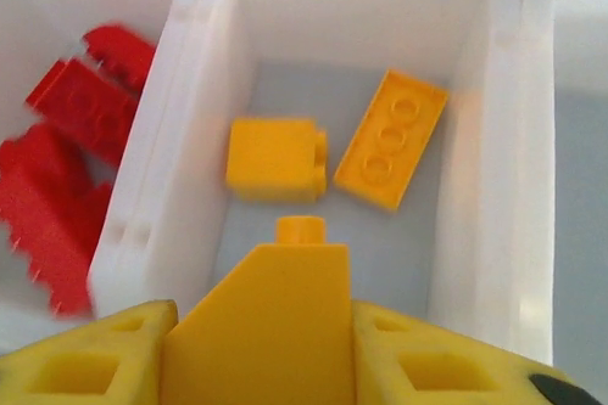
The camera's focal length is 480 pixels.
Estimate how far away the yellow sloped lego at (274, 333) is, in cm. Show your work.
Physical size ≈ 3.1 cm
Endpoints: (169, 332), (352, 335)
Apparent size = √((352 - 169)² + (335 - 332)²) = 183 px
Depth = focal length × physical size / apparent size = 480 × 3.1 / 183 = 8.1 cm
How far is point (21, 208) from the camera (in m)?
0.189
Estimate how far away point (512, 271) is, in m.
0.137
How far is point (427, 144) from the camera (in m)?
0.221
